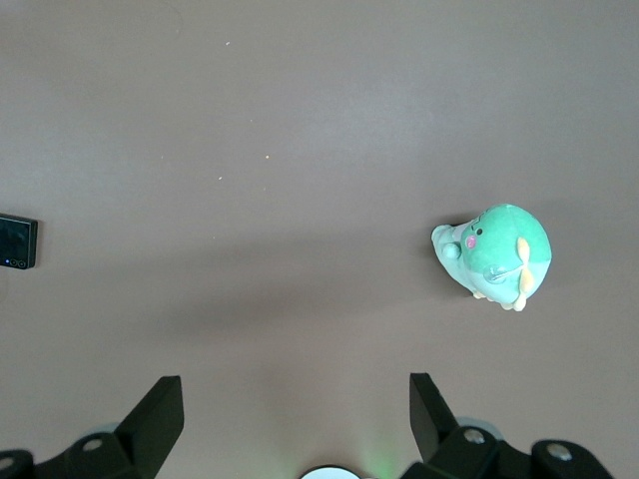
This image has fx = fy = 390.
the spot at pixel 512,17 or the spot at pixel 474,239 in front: the spot at pixel 474,239
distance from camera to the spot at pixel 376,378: 26.5 inches
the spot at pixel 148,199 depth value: 24.6 inches
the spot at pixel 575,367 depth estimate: 26.1 inches
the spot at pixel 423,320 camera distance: 25.7 inches
